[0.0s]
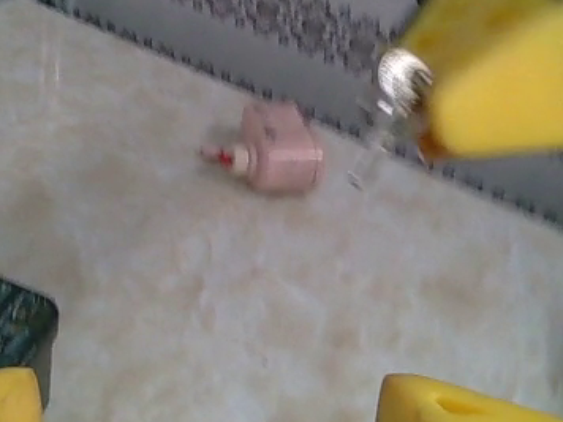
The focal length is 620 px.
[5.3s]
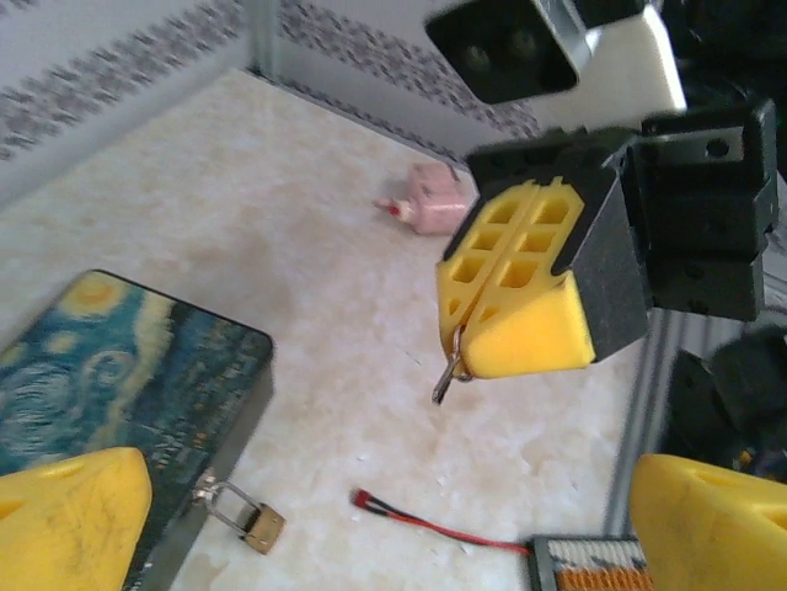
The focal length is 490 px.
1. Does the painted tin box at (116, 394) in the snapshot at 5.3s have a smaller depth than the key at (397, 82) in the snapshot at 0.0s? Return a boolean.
False
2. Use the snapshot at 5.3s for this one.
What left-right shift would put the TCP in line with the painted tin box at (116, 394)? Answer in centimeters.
Left 19.6cm.
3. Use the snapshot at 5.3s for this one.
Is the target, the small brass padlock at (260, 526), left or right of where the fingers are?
Left.
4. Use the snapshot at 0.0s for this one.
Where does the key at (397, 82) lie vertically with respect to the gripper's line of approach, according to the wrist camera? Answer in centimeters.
Up 3.2cm.
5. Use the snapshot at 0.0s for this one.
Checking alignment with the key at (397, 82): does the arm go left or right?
Right.
